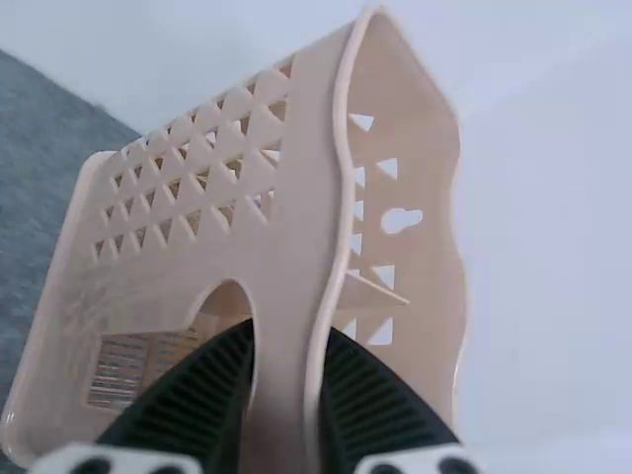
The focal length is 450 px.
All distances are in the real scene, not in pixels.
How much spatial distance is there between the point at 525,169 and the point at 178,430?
0.576 metres

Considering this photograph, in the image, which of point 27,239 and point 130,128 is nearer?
point 27,239

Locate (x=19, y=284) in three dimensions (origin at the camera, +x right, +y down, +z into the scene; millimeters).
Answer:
(-252, 45, 388)

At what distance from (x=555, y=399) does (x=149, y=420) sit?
0.526 m

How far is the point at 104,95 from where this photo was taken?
0.534 meters

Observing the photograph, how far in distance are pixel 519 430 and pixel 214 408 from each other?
523 millimetres

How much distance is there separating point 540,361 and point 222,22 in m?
0.512

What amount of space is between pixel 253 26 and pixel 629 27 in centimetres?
44.1

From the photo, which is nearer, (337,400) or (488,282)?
(337,400)

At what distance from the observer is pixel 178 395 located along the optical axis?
0.295 ft

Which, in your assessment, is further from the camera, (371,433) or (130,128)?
(130,128)

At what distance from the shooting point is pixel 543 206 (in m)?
0.545

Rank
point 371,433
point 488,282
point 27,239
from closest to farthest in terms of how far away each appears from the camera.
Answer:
point 371,433 → point 27,239 → point 488,282

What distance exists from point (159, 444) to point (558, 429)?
53.0 centimetres

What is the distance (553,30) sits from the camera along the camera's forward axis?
1.801ft

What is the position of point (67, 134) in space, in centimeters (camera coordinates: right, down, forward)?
(-26.5, -10.6, 48.9)

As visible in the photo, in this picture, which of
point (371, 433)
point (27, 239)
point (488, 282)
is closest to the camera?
point (371, 433)

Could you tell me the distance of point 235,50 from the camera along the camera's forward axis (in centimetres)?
51.7

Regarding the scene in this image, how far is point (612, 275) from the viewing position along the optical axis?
48.6 cm

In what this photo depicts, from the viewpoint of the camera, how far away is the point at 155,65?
51.4 centimetres

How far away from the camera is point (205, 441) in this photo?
0.082 meters

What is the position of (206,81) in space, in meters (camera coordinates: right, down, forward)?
(-0.128, -0.184, 0.548)

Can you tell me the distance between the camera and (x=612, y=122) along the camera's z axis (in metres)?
0.520
